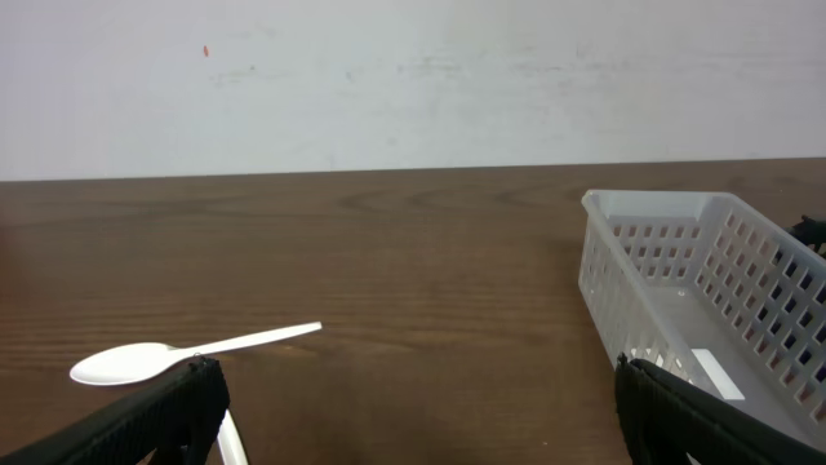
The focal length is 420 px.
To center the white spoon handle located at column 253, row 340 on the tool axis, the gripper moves 12.8 centimeters left and 14.7 centimeters down.
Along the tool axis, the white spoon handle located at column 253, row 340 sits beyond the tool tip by 18.5 centimeters.
